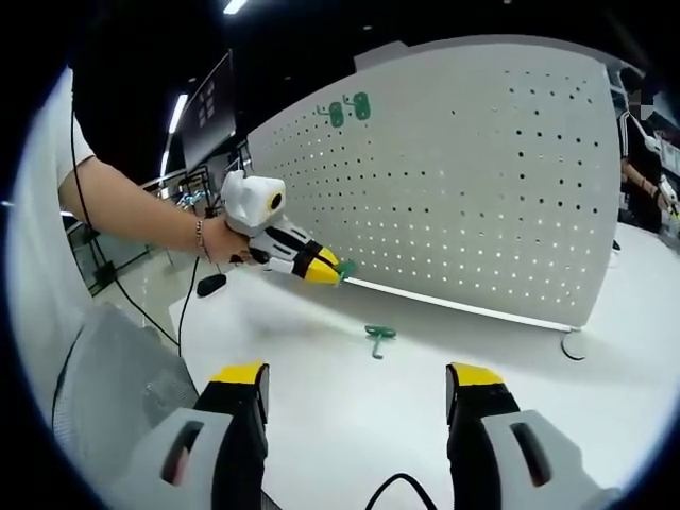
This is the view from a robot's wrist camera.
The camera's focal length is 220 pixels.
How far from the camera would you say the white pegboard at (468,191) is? 0.243 meters
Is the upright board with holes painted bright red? No, it is whitish.
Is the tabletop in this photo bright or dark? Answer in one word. Bright
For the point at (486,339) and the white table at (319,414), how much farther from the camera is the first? 0.049 meters
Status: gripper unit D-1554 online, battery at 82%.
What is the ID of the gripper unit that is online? The gripper unit's ID is D-1554.
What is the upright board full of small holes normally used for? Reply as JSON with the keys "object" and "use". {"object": "pegboard", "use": "hanging tools or other items on hooks"}
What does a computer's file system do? It organizes how files are stored, named and found on a storage device.
